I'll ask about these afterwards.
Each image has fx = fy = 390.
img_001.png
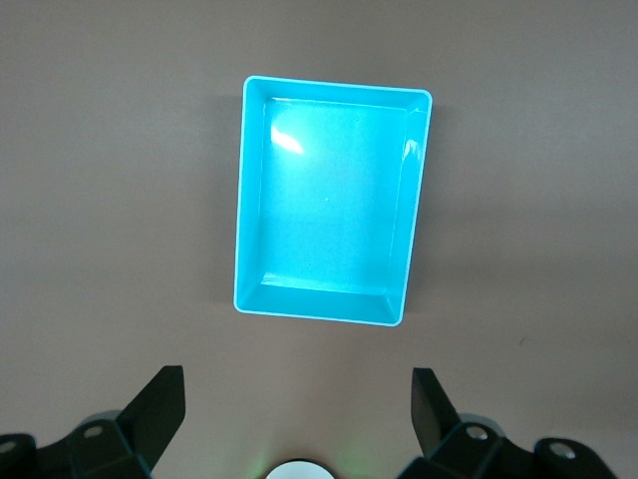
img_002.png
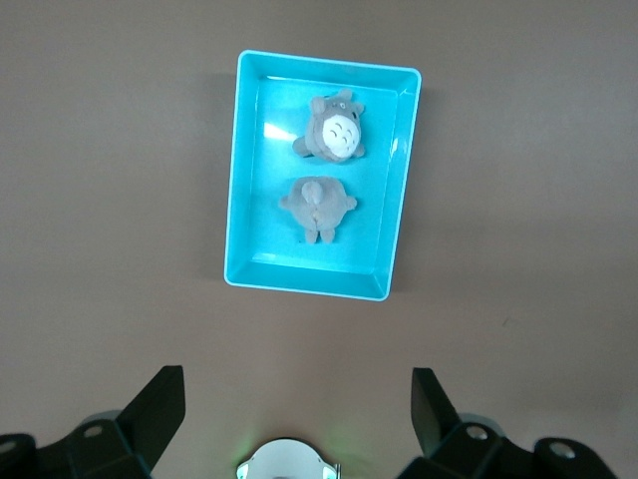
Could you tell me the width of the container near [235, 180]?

Something like 247mm.

